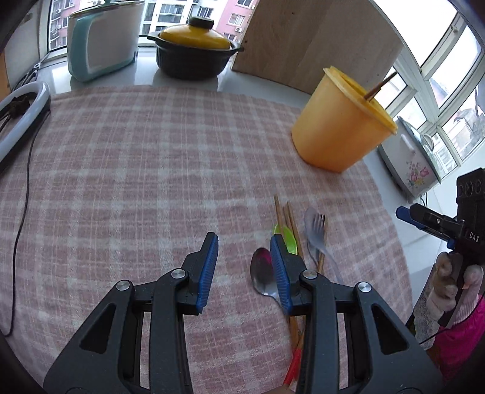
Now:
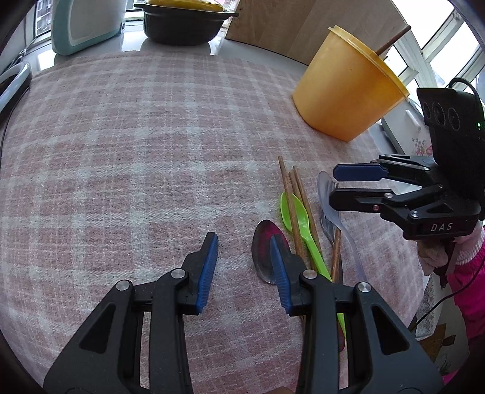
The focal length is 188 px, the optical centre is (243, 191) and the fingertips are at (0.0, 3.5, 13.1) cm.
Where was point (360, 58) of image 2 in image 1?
[349, 103]
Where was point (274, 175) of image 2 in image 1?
[270, 209]
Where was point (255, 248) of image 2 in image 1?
[253, 267]
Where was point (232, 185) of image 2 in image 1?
[237, 218]
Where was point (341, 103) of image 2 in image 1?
[332, 142]
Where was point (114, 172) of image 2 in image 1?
[143, 206]
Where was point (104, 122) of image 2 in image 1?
[130, 161]
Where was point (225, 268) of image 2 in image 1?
[230, 282]
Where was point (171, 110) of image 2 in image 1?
[186, 152]
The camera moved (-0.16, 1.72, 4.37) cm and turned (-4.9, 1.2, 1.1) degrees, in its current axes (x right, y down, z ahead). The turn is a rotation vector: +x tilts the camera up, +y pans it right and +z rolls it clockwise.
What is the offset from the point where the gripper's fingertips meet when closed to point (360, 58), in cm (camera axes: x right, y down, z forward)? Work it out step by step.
Match in image 1: (349, 103)
Lens distortion: too large to triangulate
Depth ≈ 13.0 cm
Right of the camera ≈ 12.5 cm
Down from the camera ≈ -14.2 cm
From the fingertips = (right, down, depth) - fingertips = (12.5, -14.2, 13.0) - (0.0, 3.5, 13.1) = (12.5, -17.7, -0.1) cm
Between the fingers? no
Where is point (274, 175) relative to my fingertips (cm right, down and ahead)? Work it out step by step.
Match in image 1: (270, 209)
Lens distortion: too large to triangulate
Depth ≈ 17.2 cm
Right of the camera ≈ 2.9 cm
Down from the camera ≈ -1.6 cm
From the fingertips = (right, down, depth) - fingertips = (2.9, -1.6, 17.2) - (0.0, 3.5, 13.1) = (2.9, -5.1, 4.1) cm
Between the fingers? no
